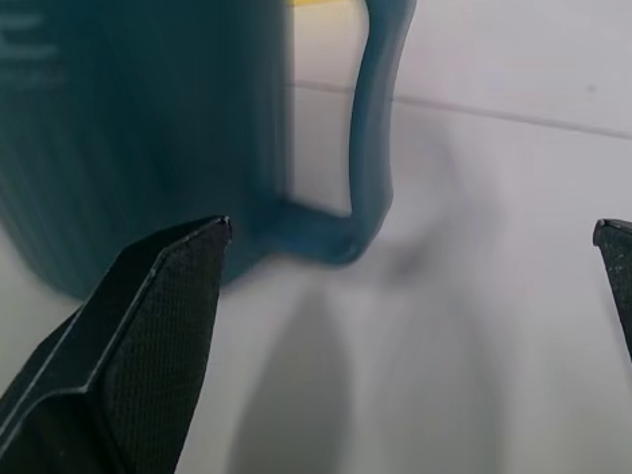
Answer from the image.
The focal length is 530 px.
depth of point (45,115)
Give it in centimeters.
9.2

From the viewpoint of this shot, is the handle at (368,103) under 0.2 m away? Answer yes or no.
Yes

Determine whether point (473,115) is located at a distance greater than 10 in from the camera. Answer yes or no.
No

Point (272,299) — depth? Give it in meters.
0.138

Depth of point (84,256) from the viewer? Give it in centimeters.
11.8

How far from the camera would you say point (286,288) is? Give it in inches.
5.5

